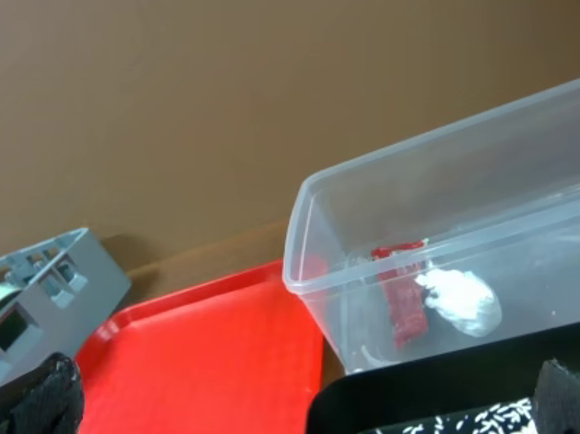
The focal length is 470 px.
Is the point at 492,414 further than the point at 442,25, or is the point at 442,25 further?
the point at 442,25

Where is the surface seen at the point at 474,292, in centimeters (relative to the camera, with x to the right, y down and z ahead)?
(11.1, 4.5, 27.9)

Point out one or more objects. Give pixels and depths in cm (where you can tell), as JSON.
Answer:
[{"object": "red tray", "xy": [211, 341], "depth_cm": 46.3}, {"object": "tub", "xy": [327, 253]}]

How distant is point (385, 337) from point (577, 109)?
25.9 centimetres

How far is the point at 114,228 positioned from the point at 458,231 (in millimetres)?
487

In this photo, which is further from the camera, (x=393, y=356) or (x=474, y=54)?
(x=474, y=54)

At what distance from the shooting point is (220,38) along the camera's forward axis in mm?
555

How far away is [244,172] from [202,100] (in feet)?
0.35

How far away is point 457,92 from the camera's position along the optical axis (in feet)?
1.81

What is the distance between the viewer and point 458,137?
1.333ft

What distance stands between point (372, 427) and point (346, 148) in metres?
0.37

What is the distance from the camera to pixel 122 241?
705mm

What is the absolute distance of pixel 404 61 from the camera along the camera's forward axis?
543mm

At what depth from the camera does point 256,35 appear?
54.9 cm

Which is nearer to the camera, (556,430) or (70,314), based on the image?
(556,430)

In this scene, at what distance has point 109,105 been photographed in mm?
611

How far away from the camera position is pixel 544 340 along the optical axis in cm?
26.2

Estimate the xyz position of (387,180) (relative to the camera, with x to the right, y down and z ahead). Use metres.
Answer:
(0.090, -0.034, 0.429)
